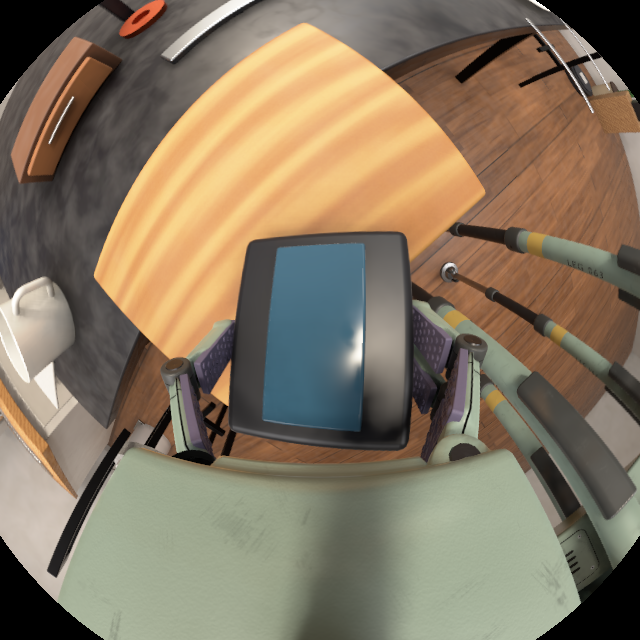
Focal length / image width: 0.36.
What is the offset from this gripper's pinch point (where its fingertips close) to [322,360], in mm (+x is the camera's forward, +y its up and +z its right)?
(-21, -8, 1)

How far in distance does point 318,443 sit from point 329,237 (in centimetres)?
11.0

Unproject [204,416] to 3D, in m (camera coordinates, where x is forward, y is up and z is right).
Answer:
(0.878, -0.425, -0.509)

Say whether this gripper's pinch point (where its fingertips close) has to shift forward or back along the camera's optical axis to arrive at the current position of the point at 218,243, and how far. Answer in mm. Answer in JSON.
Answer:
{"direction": "forward", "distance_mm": 25}

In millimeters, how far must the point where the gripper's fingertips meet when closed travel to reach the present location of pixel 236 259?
89

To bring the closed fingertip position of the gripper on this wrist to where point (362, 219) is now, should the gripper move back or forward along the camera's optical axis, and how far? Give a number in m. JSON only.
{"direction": "forward", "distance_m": 0.020}

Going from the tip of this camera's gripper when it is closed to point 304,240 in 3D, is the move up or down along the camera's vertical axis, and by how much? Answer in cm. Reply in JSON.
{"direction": "up", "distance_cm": 5.8}

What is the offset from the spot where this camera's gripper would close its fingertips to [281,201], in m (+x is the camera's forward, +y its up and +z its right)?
(0.014, 0.093, -0.026)

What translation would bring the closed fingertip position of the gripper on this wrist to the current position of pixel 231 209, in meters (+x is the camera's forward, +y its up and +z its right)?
(0.015, 0.091, -0.063)

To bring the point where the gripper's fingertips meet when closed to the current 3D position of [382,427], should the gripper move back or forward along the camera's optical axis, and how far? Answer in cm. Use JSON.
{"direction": "back", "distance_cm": 3.0}

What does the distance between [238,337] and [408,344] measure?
0.09 metres

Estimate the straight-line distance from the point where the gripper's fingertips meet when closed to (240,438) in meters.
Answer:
1.62

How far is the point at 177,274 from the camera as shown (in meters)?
0.16

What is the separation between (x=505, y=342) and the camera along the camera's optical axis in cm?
111.7

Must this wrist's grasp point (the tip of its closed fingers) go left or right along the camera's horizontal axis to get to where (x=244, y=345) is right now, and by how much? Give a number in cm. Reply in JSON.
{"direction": "left", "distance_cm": 4.1}

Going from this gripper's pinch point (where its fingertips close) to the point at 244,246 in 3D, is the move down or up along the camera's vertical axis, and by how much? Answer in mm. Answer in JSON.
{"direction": "up", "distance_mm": 65}

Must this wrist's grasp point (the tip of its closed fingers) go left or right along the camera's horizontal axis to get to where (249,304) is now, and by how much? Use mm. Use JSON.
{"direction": "left", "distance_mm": 39}

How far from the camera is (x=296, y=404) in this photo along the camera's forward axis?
0.11 meters

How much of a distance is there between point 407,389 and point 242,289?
10.5cm

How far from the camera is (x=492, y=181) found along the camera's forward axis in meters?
0.76
